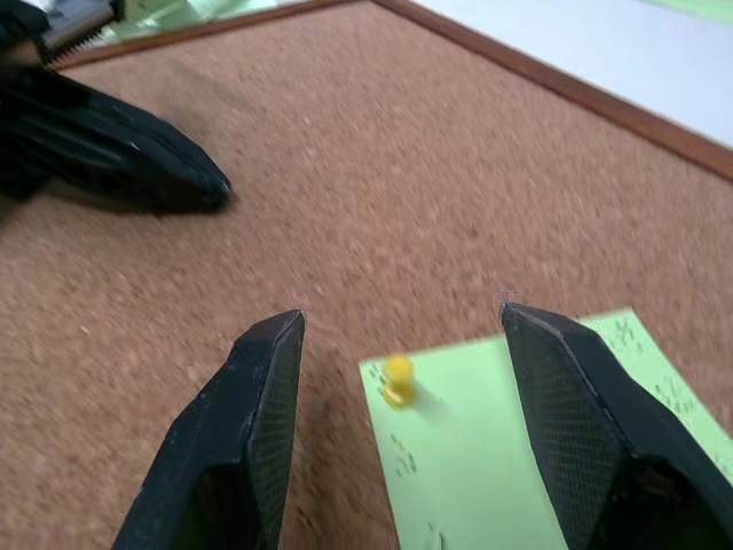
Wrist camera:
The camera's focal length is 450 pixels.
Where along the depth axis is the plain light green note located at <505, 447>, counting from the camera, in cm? 9.8 centimeters
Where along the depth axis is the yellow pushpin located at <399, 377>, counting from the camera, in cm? 9.8 centimeters
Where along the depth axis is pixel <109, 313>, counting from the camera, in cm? 12.6 centimeters
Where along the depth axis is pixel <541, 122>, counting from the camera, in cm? 18.9 centimeters
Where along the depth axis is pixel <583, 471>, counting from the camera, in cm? 7.1 centimeters
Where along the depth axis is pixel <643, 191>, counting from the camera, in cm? 15.6 centimeters
